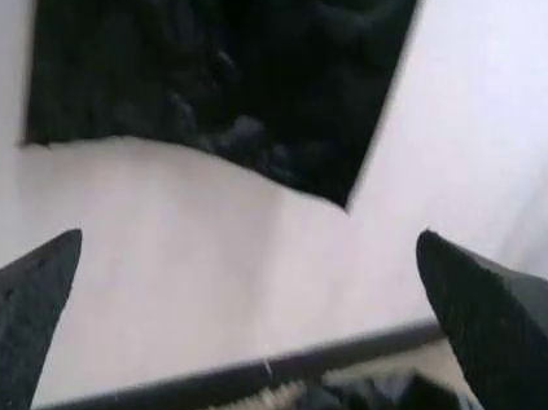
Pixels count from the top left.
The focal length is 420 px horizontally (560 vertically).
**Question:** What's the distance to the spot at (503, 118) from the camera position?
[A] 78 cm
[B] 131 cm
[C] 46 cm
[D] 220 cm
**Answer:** A

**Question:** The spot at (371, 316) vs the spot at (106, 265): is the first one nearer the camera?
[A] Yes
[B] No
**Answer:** B

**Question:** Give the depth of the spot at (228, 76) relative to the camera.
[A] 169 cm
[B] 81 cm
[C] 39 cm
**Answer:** C

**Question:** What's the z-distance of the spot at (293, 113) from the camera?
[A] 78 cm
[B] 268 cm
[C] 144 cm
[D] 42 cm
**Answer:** D

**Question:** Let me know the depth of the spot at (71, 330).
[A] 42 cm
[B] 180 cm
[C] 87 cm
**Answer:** A

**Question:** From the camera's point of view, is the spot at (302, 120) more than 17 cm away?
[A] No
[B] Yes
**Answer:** B

